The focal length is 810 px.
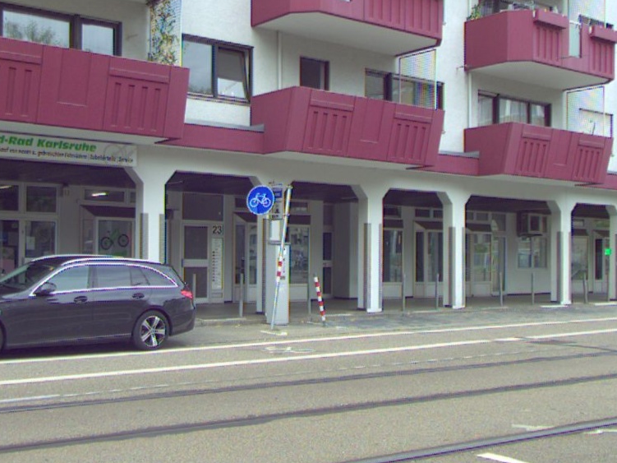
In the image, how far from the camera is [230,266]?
22467mm

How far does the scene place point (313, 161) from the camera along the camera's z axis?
1923cm

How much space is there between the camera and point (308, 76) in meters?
20.8

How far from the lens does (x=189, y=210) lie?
21.6m

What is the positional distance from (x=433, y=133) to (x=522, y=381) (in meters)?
11.0

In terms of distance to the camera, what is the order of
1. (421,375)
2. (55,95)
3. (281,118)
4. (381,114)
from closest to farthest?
(421,375) → (55,95) → (281,118) → (381,114)

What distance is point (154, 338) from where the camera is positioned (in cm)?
1290

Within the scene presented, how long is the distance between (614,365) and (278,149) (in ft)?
29.5

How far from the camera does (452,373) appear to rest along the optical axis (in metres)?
10.1

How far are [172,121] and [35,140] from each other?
8.44ft

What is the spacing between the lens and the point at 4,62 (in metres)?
12.6

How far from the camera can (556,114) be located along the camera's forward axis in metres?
26.1

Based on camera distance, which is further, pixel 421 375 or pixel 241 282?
pixel 241 282

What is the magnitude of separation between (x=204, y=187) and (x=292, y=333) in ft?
26.9

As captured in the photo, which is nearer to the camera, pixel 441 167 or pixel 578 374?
pixel 578 374

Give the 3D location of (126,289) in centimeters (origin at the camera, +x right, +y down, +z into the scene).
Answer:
(-288, 87, 1251)

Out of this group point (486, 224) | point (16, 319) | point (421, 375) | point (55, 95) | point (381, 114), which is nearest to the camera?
point (421, 375)

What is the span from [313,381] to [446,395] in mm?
1390

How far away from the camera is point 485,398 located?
28.0 ft

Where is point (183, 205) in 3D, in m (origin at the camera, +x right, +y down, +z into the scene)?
(-3.35, -0.68, 21.48)

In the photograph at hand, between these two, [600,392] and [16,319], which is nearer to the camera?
[600,392]

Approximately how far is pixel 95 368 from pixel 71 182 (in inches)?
402

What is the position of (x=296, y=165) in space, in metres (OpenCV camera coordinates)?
(-0.30, -1.45, 18.90)
